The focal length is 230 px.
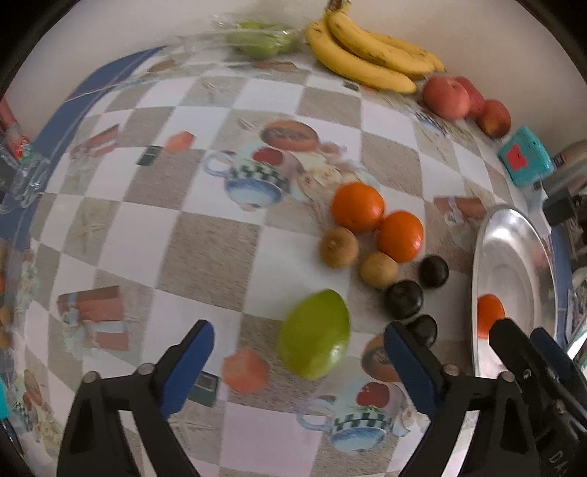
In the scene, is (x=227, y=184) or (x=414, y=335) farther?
(x=227, y=184)

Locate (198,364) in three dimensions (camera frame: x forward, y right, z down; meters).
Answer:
(0.083, -0.043, 0.046)

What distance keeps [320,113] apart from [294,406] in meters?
0.25

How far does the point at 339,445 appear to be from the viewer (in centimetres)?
11.7

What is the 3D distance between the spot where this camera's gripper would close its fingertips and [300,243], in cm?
5.1

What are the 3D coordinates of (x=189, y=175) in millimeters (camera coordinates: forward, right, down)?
(159, -88, -67)

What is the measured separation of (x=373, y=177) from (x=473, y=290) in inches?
4.85

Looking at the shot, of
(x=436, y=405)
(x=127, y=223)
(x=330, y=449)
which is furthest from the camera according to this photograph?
(x=127, y=223)

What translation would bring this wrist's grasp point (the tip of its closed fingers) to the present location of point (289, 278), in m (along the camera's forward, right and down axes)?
(0.017, -0.005, -0.021)

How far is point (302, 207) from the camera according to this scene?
0.16 m

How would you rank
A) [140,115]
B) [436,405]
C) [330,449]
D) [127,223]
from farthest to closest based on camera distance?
[140,115] > [127,223] > [330,449] > [436,405]

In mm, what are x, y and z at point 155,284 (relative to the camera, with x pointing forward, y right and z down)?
(134, -99, 19)

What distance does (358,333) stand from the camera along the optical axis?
14.2 cm

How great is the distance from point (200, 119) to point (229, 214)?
117 millimetres

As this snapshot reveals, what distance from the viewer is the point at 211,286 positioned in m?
0.14

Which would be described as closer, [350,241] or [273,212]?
[350,241]

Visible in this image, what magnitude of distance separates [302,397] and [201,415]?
70 mm

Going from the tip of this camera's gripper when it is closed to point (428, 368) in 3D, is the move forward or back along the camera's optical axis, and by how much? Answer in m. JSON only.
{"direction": "back", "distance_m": 0.064}

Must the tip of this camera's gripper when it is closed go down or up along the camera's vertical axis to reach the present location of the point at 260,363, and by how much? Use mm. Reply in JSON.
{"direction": "down", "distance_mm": 31}

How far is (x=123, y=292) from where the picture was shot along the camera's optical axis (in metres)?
0.13

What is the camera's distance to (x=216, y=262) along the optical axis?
14.4 cm

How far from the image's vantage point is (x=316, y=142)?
180 millimetres

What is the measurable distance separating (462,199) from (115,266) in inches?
12.88

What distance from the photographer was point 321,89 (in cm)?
20.3

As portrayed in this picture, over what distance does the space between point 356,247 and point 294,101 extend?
0.17 m

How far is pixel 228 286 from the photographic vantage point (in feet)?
0.46

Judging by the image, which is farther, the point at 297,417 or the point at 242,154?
the point at 242,154
